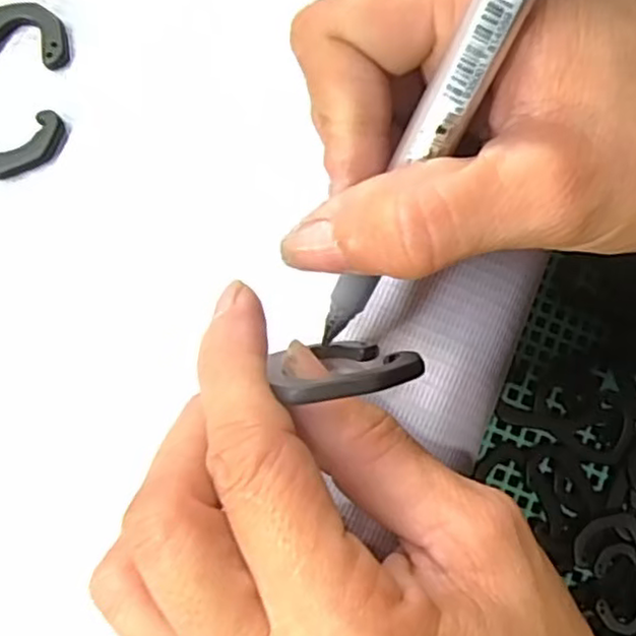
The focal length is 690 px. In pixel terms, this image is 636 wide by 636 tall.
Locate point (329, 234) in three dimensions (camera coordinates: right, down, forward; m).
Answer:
(0.003, -0.017, 0.140)

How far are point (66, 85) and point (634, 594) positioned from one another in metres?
0.308

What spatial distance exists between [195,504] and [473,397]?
0.085 m

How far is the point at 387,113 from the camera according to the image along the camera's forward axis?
0.143m

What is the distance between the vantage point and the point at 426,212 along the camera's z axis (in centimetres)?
12.9

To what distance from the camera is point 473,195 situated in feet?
0.419

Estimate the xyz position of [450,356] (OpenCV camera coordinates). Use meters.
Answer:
(0.035, 0.010, 0.179)

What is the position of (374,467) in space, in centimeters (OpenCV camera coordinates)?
(1.2, 3.1, 13.9)

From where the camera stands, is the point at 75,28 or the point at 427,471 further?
the point at 75,28

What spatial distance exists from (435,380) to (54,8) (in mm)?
153

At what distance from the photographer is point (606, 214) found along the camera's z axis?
12.9 centimetres

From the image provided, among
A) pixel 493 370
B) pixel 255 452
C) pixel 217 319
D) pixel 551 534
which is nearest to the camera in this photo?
pixel 255 452

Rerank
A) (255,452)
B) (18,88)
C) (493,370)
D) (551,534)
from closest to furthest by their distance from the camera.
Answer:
1. (255,452)
2. (493,370)
3. (18,88)
4. (551,534)

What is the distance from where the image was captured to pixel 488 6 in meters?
0.120

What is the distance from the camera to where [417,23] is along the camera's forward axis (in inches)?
5.23

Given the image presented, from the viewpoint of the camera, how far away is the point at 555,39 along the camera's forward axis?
0.414 ft

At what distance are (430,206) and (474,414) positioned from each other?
0.071 metres

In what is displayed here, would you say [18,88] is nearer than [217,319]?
No

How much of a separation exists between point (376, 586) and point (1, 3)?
193 mm

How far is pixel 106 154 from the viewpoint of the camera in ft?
0.664

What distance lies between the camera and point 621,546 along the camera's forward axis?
1.015ft

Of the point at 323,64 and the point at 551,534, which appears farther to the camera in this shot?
the point at 551,534
